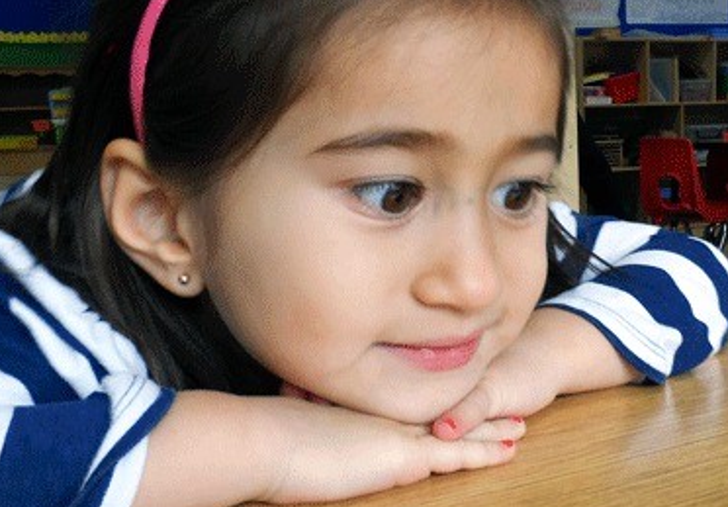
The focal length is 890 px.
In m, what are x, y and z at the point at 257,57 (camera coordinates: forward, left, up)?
(0.52, 0.06, 0.11)

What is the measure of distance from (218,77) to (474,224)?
178mm

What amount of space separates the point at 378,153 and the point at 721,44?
5658mm

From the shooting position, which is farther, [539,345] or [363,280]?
[539,345]

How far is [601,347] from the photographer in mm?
619

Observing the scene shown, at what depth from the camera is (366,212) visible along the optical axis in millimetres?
477

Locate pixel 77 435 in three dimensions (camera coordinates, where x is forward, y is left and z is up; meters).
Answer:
(0.41, 0.13, -0.08)

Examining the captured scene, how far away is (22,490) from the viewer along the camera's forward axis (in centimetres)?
40

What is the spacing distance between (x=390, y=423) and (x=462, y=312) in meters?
0.07

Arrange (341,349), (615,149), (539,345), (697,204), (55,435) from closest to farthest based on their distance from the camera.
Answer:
(55,435) → (341,349) → (539,345) → (697,204) → (615,149)

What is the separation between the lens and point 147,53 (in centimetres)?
56

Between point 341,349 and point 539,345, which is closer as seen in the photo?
point 341,349

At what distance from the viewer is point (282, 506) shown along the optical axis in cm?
45

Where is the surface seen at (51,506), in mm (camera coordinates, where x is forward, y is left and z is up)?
(393, 131, -107)

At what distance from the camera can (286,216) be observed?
0.49 metres

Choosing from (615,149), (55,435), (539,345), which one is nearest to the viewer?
(55,435)

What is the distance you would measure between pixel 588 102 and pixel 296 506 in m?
5.00

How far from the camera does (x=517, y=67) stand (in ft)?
1.66

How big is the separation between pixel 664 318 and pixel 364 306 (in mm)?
289

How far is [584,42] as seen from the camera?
5168 millimetres

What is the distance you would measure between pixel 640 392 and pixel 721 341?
117 millimetres

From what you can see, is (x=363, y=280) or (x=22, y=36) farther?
(x=22, y=36)

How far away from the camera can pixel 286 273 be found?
19.3 inches
